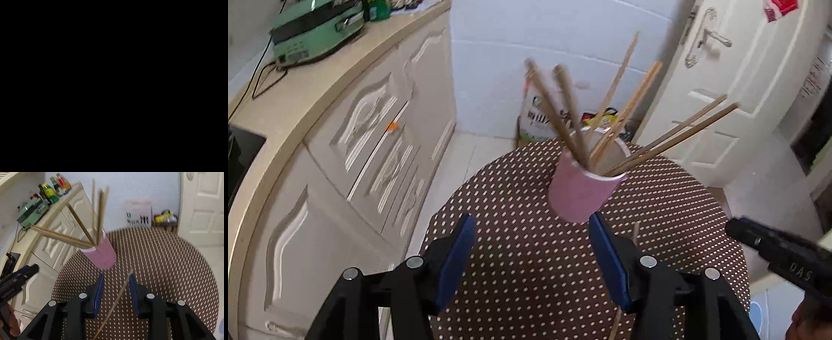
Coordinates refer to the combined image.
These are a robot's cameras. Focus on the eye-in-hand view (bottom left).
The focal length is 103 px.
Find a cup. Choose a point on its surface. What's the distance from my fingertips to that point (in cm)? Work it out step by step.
Where the fingertips would meet: pixel (116, 279), depth ≈ 12.9 cm
Cup: pixel (102, 255), depth ≈ 26.6 cm
Ahead = object depth - fingertip depth = 26.6 - 12.9 = 13.7 cm
Right of the fingertips ≈ -3.7 cm
Down from the fingertips ≈ -2.7 cm
Distance = sqrt(ahead^2 + right^2 + down^2) = sqrt(13.7^2 + (-3.7)^2 + (-2.7)^2) = 14.4 cm
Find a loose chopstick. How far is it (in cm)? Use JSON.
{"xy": [114, 305], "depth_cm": 24.6}
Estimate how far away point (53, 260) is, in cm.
65.6
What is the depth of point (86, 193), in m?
0.947
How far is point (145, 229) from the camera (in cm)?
36.7
